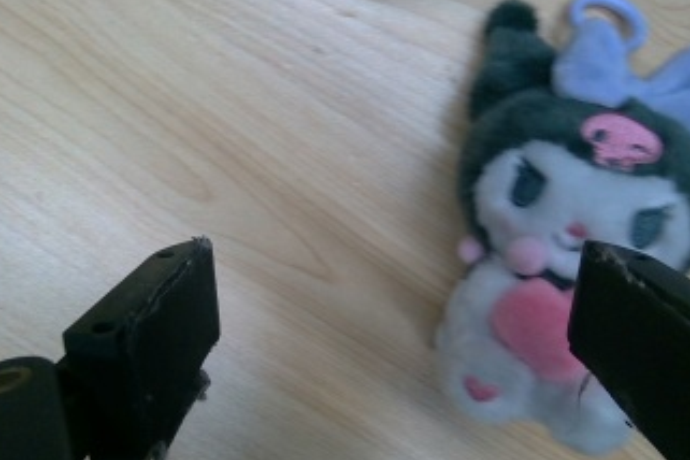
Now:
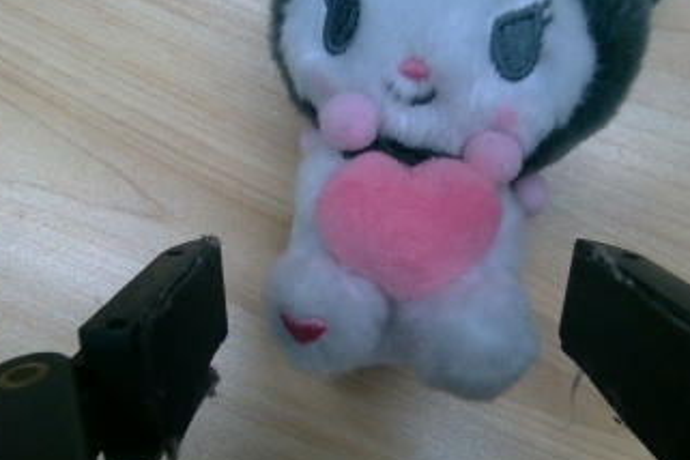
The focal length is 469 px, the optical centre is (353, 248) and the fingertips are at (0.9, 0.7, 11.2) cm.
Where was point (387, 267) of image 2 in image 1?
[549, 361]
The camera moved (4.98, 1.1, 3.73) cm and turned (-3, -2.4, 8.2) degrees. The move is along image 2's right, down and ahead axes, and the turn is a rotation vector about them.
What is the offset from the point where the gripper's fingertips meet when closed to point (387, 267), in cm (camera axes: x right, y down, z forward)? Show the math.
In image 1: (549, 361)
Lens distortion: small
With the camera's turn undone = (549, 361) rotated by (3, 2.4, -8.2) degrees = (583, 307)
Parallax in x = 583 - 387 = 196 px
Pixels from centre = 583 - 353 = 230 px
Depth = (focal length · move right - pixels from centre · move ahead) / parallax = (469 · 4.98 - 230 · 3.73) / 196 = (2335.62 - 857.9) / 196 = 1477.72 / 196 = 7.5 cm
Right of the camera = (x - centre x) · depth / focal length = (387 - 353) · 7.5 / 469 = 0.5 cm
Down from the camera = (y - centre y) · depth / focal length = (267 - 248) · 7.5 / 469 = 0.3 cm
Offset = (right, down, depth) - fingertips = (0.5, 0.3, 7.5) - (0.9, 0.7, 11.2) = (-0.4, -0.4, -3.7) cm
Between the fingers? maybe
